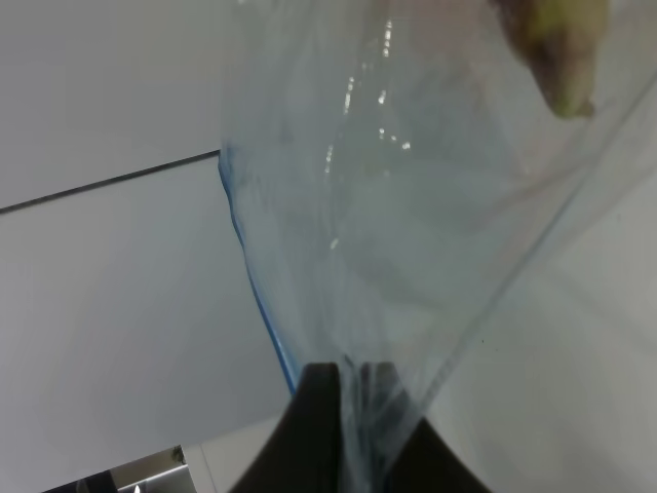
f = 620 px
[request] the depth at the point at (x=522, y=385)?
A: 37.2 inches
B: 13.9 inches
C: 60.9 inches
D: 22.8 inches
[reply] B: 13.9 inches
